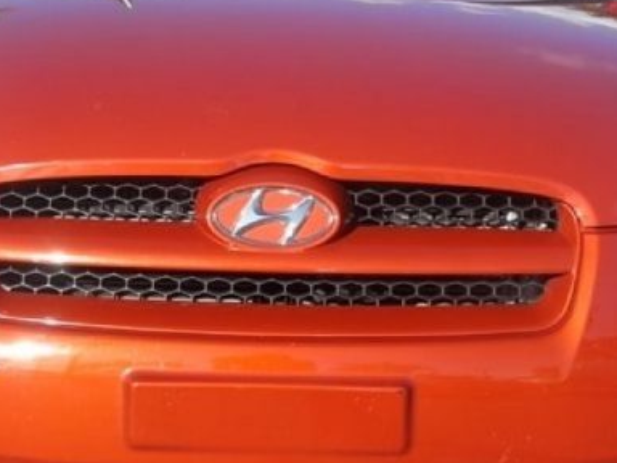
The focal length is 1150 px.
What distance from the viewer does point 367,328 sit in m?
1.58

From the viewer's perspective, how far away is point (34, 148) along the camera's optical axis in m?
1.65

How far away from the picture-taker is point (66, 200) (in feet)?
5.48

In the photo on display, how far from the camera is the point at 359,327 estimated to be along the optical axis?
5.20ft

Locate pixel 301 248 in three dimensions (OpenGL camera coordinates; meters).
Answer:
(-0.01, -0.02, -1.61)

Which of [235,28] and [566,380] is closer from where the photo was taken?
[566,380]

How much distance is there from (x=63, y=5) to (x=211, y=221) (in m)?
0.70

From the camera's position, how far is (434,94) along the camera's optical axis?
178 cm

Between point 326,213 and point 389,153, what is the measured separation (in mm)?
129

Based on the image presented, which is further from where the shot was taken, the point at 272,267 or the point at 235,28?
the point at 235,28

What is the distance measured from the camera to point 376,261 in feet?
5.29

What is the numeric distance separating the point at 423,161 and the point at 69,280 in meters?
0.53

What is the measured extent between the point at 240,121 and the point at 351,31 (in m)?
0.40

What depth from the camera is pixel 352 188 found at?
1.67 metres

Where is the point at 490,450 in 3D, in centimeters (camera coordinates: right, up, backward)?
(24, -29, -157)

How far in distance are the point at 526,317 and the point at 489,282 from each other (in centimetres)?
8

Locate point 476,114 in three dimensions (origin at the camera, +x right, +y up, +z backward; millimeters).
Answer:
(253, 176, -1738)

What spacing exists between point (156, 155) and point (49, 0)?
67 cm

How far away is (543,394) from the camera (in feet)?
5.13

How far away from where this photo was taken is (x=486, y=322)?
1.62m
